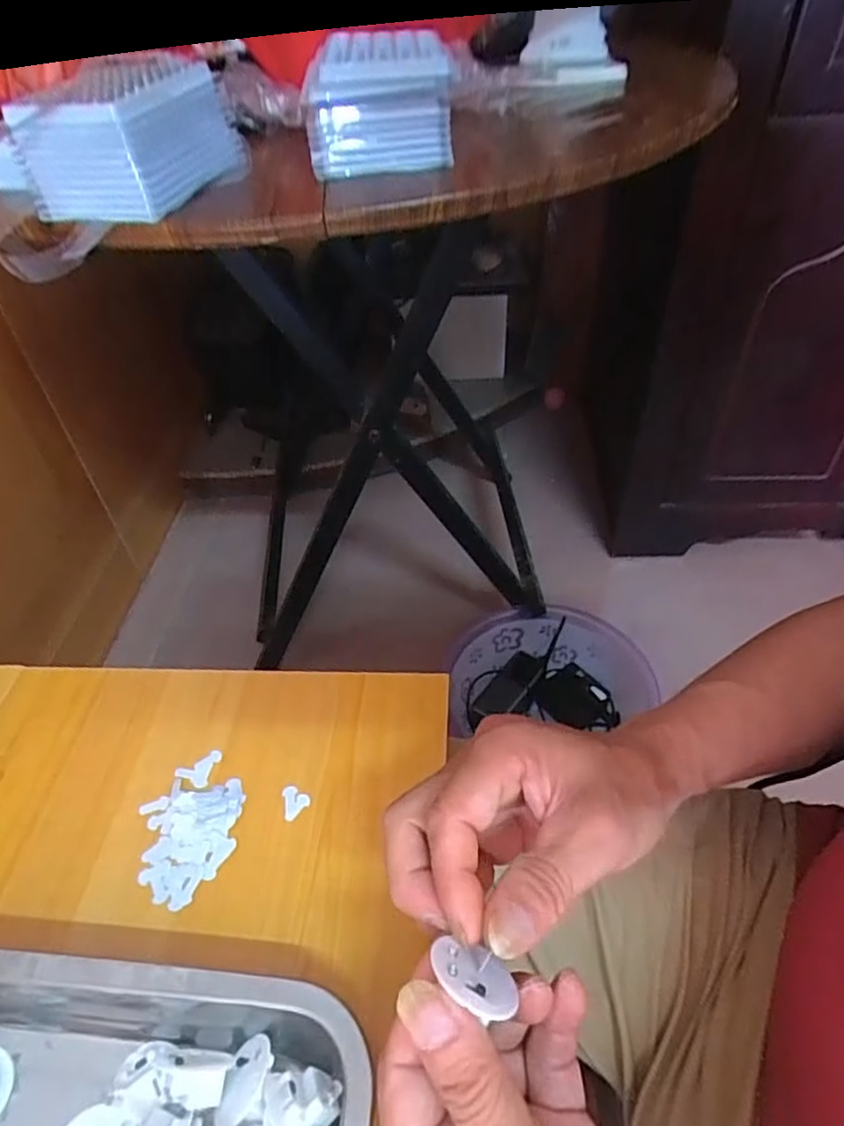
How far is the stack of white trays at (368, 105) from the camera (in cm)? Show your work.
Edge pixels: (376, 30), (375, 175)
Physical size: about 9.3 cm
Apparent size = sqrt((376 - 375)^2 + (175 - 30)^2) = 145 px
Focal length: about 640 px
Distance from the camera = focal length * physical size / apparent size = 640 * 9.3 / 145 = 41.0 cm
